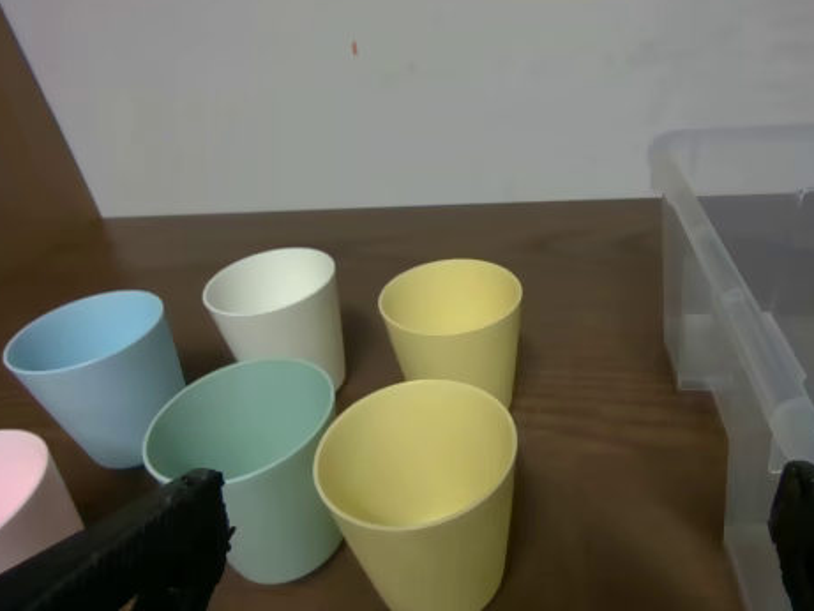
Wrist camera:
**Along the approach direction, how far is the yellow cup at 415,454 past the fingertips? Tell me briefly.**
About 12.7 cm, forward only.

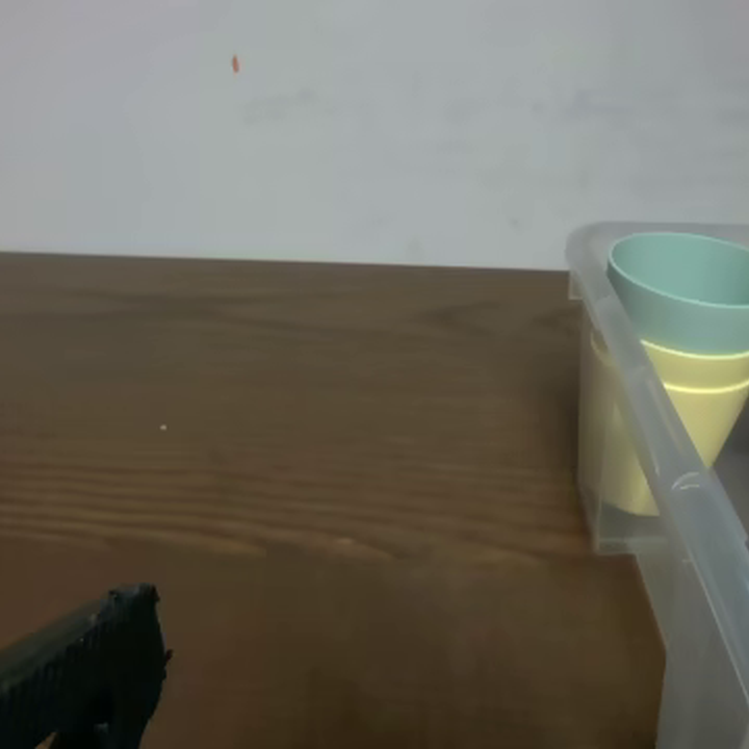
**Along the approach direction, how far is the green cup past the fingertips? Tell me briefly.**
About 16.9 cm, forward only.

